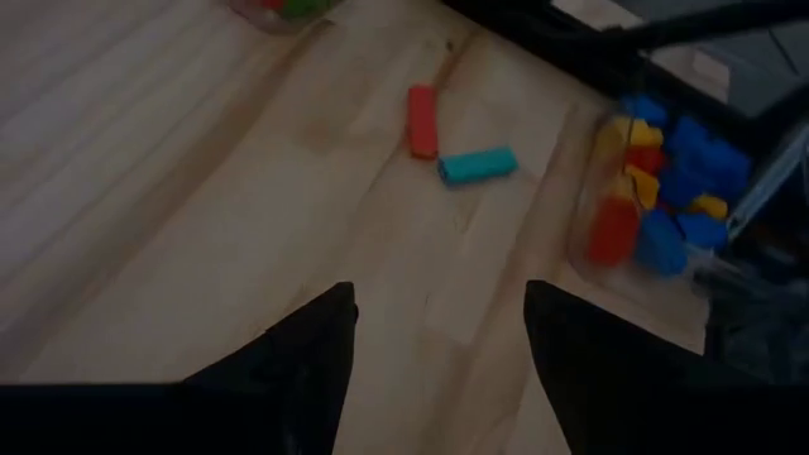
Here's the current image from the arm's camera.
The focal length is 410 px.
Query: gripper to the yellow block at (647, 185): go left or go right?
Result: For alignment with the yellow block at (647, 185), the direction of travel is right.
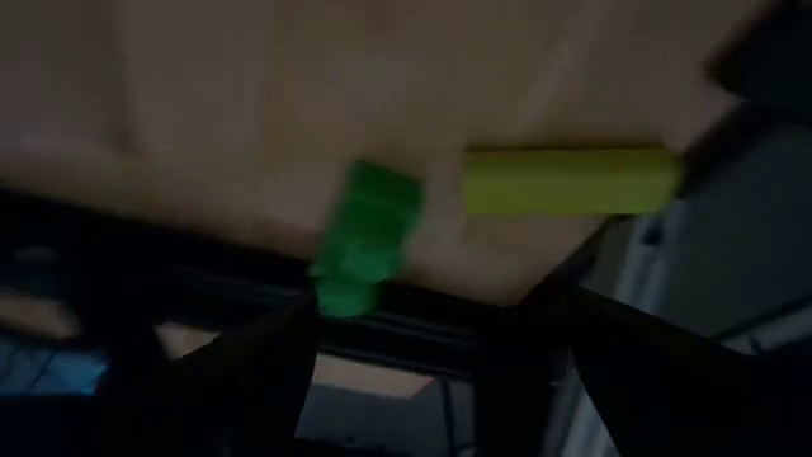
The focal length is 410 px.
Query: gripper to the yellow block: go left or go right?
Result: For alignment with the yellow block, the direction of travel is right.
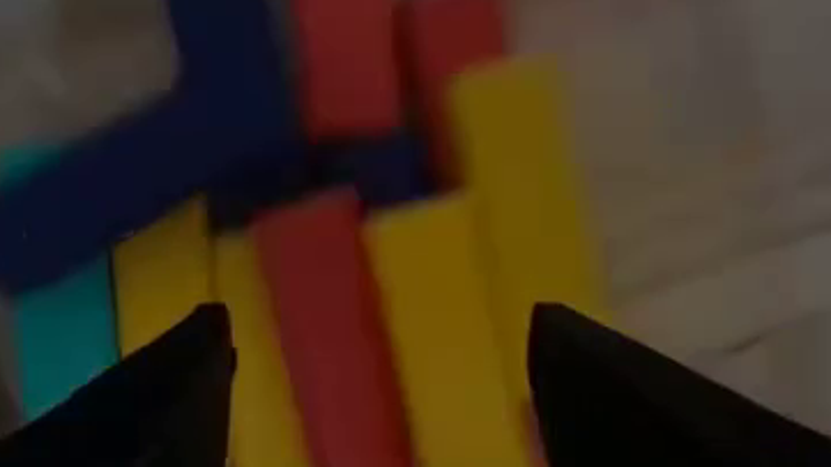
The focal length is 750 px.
Query: gripper to the teal block at (65, 311): go left or go right?
Result: For alignment with the teal block at (65, 311), the direction of travel is left.
